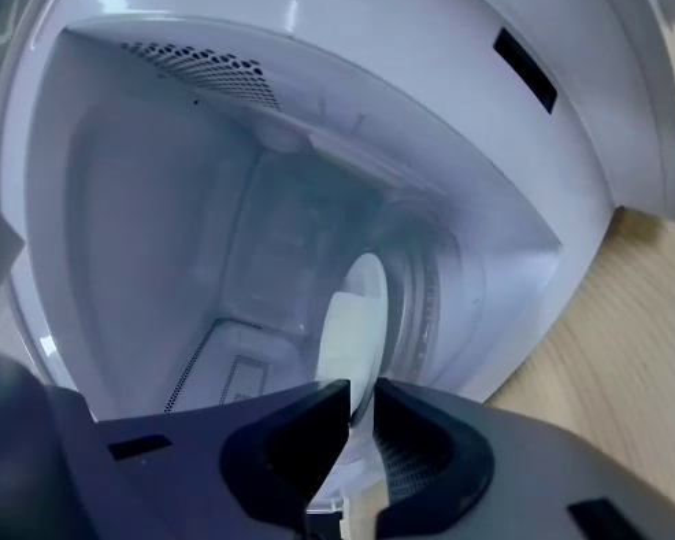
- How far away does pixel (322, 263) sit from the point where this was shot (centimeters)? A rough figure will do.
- The depth is 32 centimeters.
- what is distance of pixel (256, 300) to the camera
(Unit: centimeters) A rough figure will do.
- Looks like 34 centimeters.
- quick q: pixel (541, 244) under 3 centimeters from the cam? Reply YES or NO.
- NO
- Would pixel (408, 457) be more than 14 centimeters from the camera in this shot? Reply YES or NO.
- NO
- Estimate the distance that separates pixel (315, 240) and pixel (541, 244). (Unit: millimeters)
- The distance is about 280 millimeters.
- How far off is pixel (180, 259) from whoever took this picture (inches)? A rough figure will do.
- Pixel (180, 259) sits about 8 inches away.
